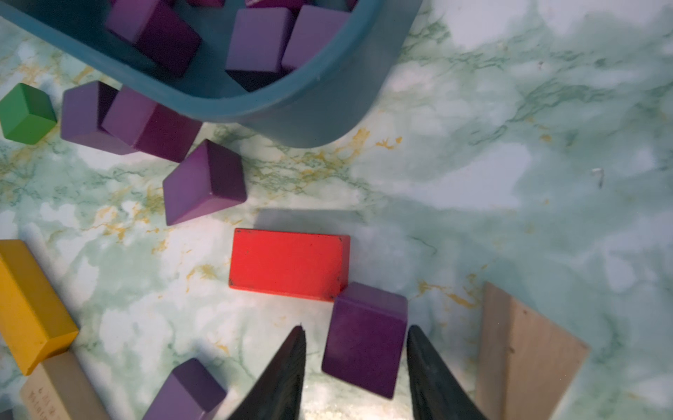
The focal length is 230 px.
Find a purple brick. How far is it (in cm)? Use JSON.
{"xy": [204, 187], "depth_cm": 12.4}
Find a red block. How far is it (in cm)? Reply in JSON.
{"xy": [281, 263], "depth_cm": 11.7}
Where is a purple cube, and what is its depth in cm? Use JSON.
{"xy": [368, 326], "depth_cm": 9.1}
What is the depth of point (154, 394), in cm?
14.1
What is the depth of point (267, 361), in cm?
12.9
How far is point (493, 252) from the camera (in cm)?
11.2
